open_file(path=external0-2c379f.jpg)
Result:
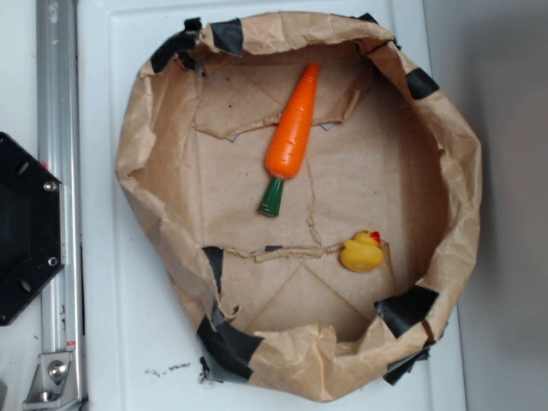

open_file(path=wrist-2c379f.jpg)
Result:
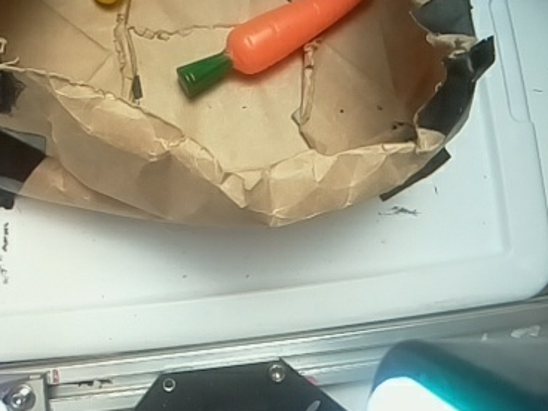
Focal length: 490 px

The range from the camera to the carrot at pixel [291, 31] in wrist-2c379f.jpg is 11 inches.
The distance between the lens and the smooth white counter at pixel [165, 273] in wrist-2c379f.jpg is 11 inches.
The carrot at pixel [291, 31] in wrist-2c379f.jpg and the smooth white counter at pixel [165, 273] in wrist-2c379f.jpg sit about 6 inches from each other.
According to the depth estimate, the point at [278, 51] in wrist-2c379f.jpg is 11 inches from the camera.
